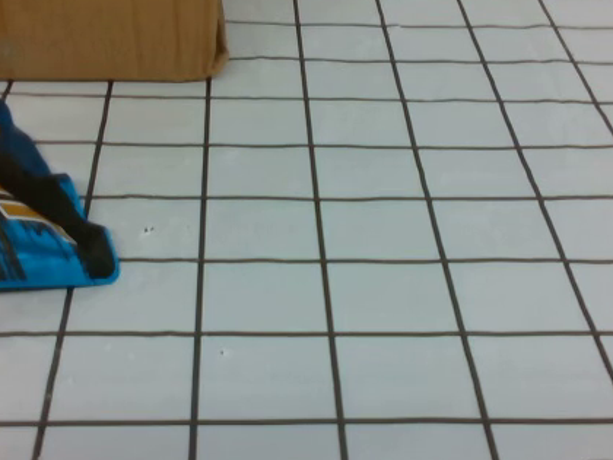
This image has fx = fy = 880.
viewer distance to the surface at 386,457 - 28.0 centimeters.
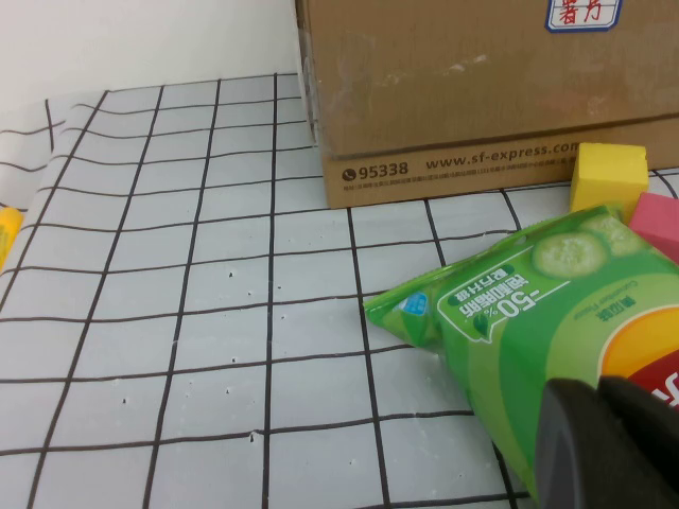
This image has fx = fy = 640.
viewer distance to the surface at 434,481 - 25.8 centimeters.
